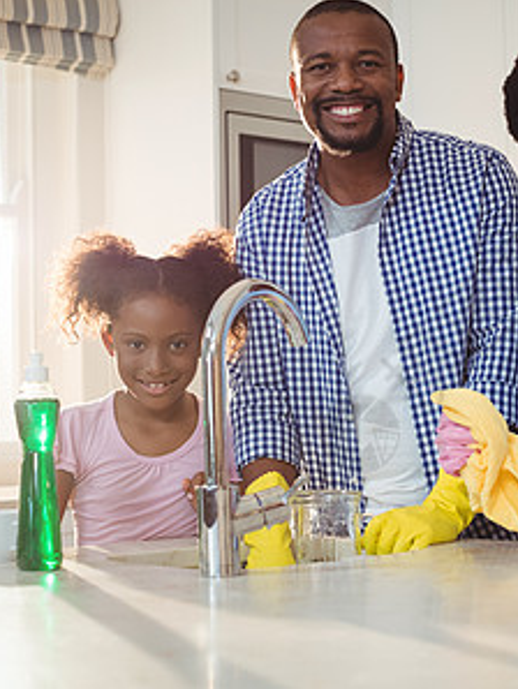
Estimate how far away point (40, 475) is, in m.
1.427
